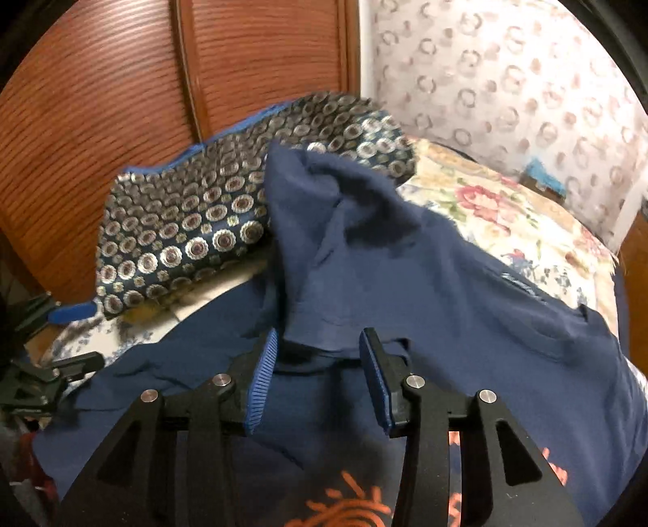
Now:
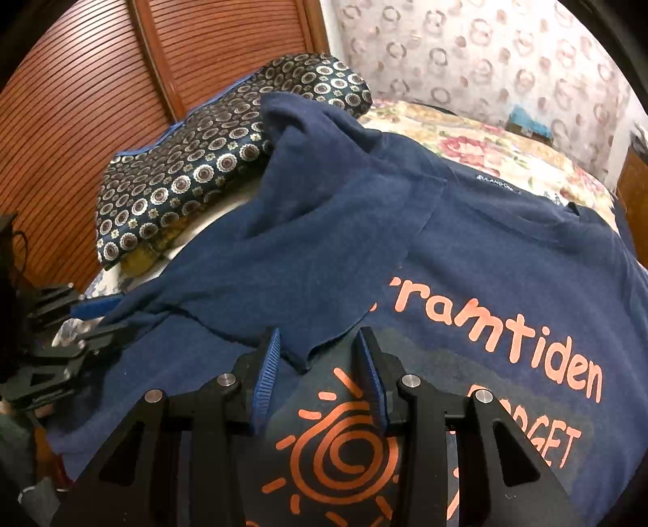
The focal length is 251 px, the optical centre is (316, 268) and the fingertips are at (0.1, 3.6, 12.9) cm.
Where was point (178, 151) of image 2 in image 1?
[195, 195]
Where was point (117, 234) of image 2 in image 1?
[121, 288]
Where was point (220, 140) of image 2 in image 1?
[247, 199]
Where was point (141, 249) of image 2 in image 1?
[146, 304]
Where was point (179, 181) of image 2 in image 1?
[195, 243]
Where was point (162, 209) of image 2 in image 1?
[173, 272]
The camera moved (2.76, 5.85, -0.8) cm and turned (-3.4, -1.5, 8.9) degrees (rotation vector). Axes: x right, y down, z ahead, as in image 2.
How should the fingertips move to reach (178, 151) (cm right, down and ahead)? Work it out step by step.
In image 1: (195, 195)
Lens distortion: too large to triangulate
Depth ≈ 20.5 cm
Right of the camera ≈ -14.0 cm
Down from the camera ≈ -11.9 cm
From the fingertips = (right, down, depth) - fingertips = (-14.0, -11.9, 20.5) - (0.1, 3.6, 12.9) = (-14.1, -15.5, 7.6) cm
If I closed now, would that point be between the fingertips? no
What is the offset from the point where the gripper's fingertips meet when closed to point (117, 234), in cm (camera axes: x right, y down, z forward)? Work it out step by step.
In image 1: (121, 288)
Lens distortion: too large to triangulate
Depth ≈ 16.4 cm
Right of the camera ≈ -17.3 cm
Down from the camera ≈ -2.9 cm
From the fingertips = (right, down, depth) - fingertips = (-17.3, -2.9, 16.4) - (0.1, 3.6, 12.9) = (-17.4, -6.5, 3.5) cm
If I closed now, would that point be between the fingertips? no
